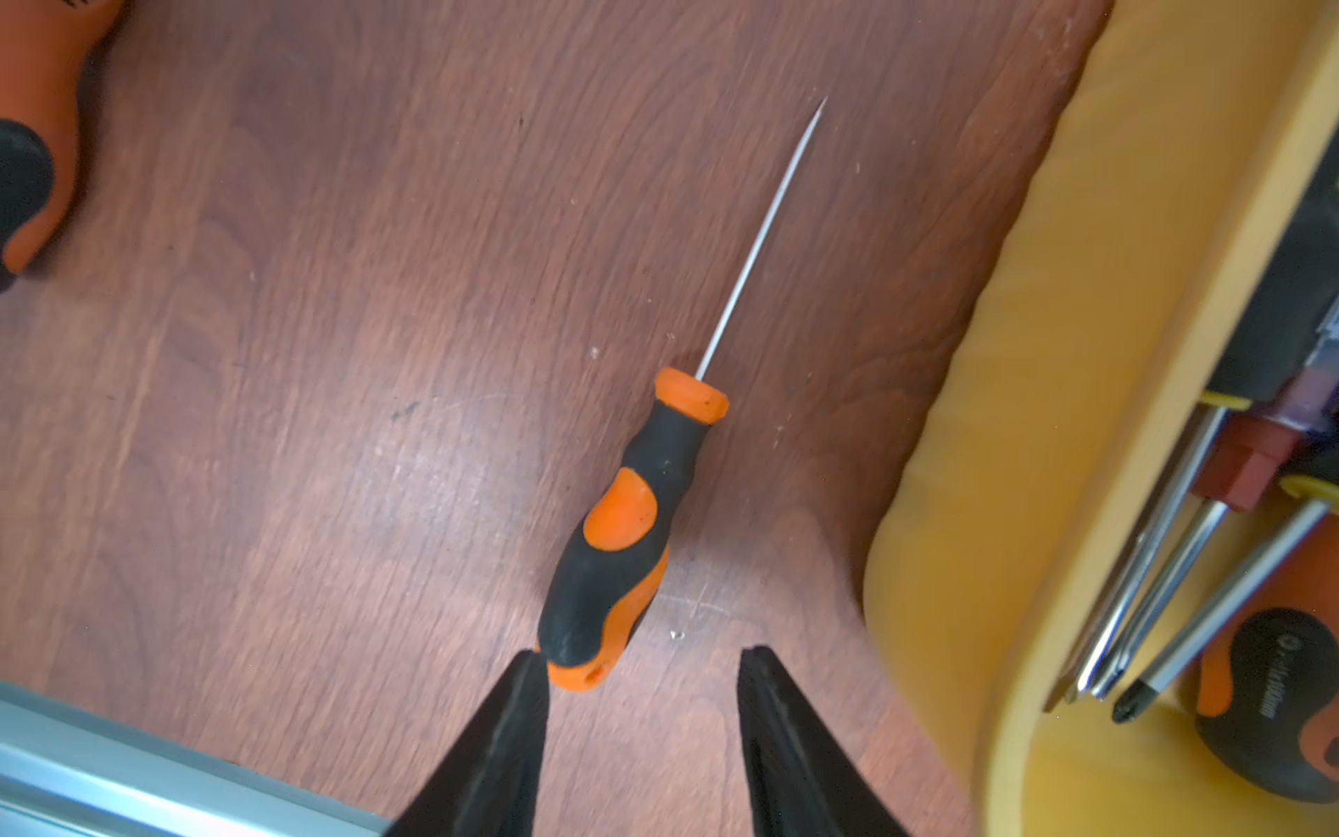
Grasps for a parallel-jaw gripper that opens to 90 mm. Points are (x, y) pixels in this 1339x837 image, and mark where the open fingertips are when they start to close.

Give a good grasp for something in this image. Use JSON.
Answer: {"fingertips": [[513, 503], [714, 596]]}

